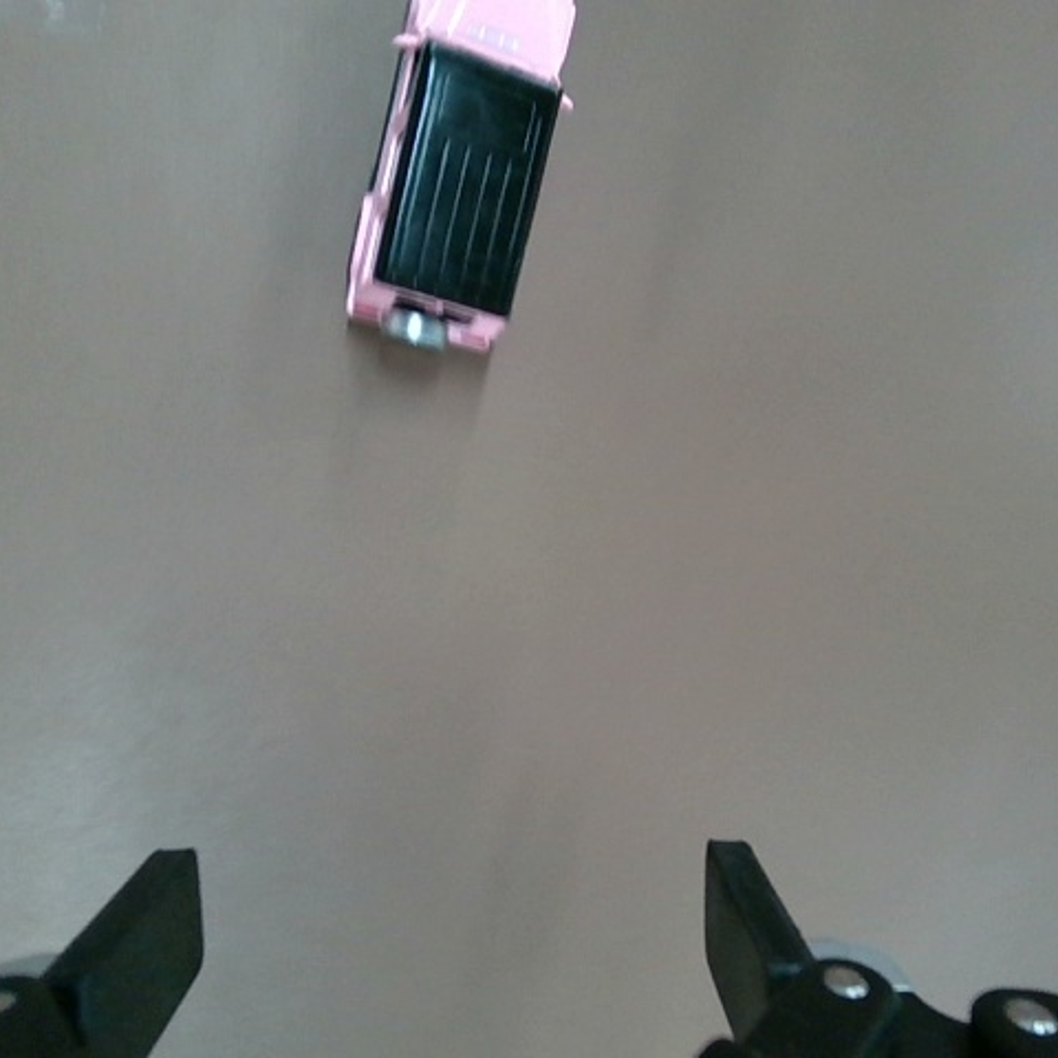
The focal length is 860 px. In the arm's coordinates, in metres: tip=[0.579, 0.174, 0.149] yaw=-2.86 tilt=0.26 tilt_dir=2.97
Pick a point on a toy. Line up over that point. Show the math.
Toy: at (477, 93)
Spot straight below the gripper: (384, 627)
Error right in the image ≈ 0.031 m
Error up in the image ≈ 0.171 m
Image right, in the arm's axes = (cos(yaw), sin(yaw)) = (cos(-2.86), sin(-2.86)) = (-0.961, -0.278)
Image up, in the arm's axes = (-sin(yaw), cos(yaw)) = (0.278, -0.961)
Move = error right · image right + error up · image up = 0.031 · (-0.961, -0.278) + 0.171 · (0.278, -0.961) = (0.018, -0.173) m
New position = tip + move = (0.579, 0.174) + (0.018, -0.173) = (0.597, 0.001) m
Distance to move = √(0.018² + (-0.173)²) = 0.174 m
Lined up before the move (within 0.02 m)? 0.174 ≥ 0.02, so no
